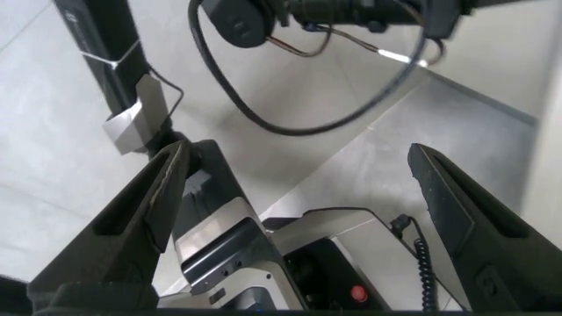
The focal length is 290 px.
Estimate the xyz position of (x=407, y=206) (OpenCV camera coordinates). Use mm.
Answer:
(338, 131, 759)

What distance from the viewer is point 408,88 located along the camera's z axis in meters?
0.93

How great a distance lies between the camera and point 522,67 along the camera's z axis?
1.813 feet

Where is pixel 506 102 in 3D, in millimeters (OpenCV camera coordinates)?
(524, -127, 660)

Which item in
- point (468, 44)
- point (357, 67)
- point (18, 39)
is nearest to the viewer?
point (18, 39)

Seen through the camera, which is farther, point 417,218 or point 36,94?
point 417,218

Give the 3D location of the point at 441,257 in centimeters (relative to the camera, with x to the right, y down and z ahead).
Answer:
(37.2, 23.2, 66.0)

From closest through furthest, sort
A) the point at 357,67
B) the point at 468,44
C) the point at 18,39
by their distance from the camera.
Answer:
1. the point at 18,39
2. the point at 468,44
3. the point at 357,67

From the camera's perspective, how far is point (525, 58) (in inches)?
21.03

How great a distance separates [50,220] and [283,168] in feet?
2.06

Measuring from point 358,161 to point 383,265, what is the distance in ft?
1.46

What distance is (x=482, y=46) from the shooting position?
0.60 m

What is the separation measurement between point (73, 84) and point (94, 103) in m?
0.05

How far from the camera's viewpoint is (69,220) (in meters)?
0.71

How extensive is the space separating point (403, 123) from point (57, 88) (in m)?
0.88

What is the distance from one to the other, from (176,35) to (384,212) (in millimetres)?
675

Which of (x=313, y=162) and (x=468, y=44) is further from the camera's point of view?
(x=313, y=162)

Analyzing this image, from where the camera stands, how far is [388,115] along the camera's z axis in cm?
93.6

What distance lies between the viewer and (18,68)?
499 millimetres

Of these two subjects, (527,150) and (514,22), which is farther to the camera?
(527,150)

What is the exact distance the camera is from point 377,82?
86.4cm

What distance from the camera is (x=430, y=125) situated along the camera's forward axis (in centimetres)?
83.6

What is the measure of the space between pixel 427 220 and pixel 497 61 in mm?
390
